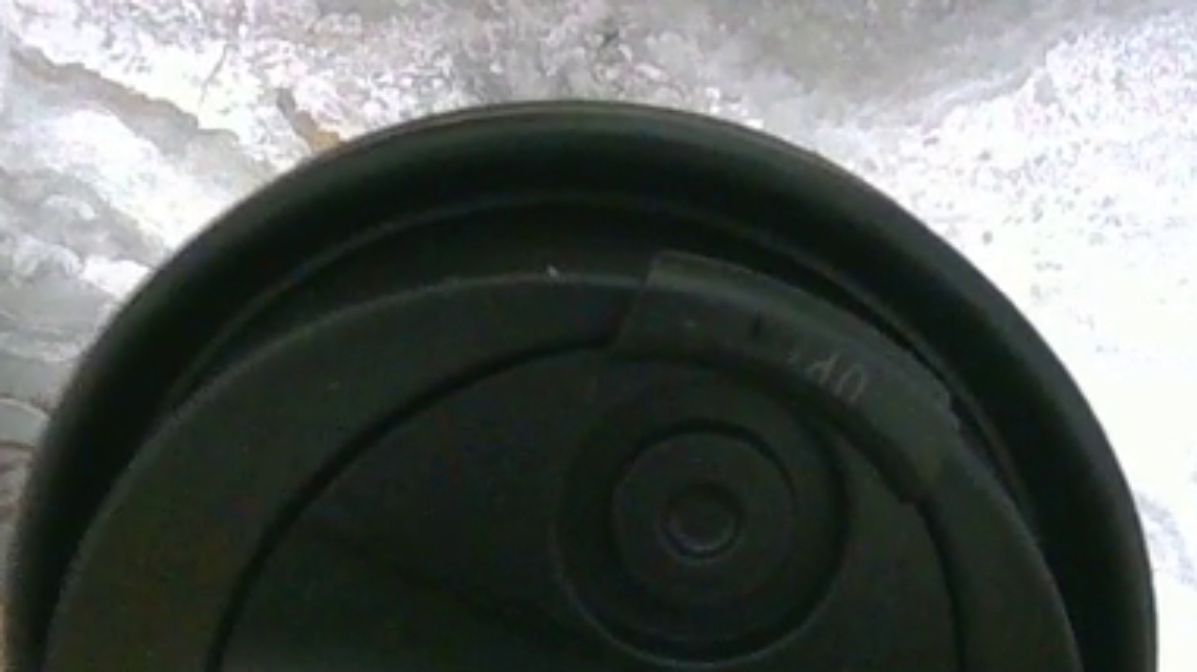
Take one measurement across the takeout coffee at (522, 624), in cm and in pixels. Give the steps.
True size ≈ 8.2 cm
Edges: (7, 624), (1151, 624)
Size in pixels = 1151 − 7 = 1144 px
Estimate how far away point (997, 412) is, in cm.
8.3
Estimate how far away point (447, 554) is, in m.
0.08
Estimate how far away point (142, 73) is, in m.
0.19
